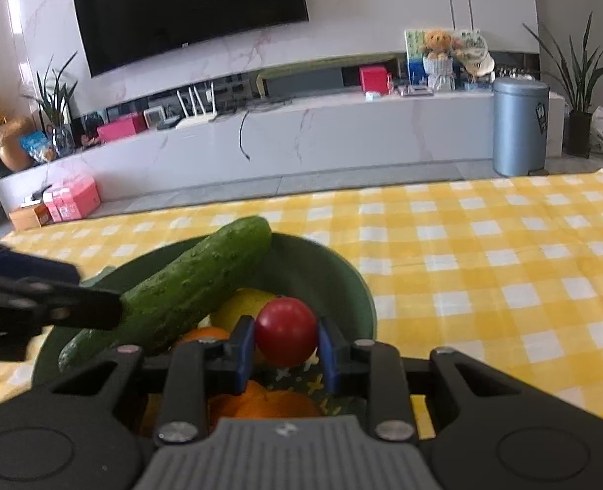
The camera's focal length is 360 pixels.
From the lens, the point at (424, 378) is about 0.088 metres away.
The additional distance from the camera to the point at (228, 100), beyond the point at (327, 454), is 1.695 metres.
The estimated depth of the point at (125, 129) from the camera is 1.776 metres.
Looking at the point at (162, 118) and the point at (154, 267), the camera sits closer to the point at (154, 267).
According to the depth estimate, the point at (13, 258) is 0.143 metres from the camera.
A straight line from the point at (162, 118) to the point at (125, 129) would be 0.219 metres long.
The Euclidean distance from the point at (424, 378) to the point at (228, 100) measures 1.868 metres.
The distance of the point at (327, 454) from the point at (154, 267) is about 0.232 metres.
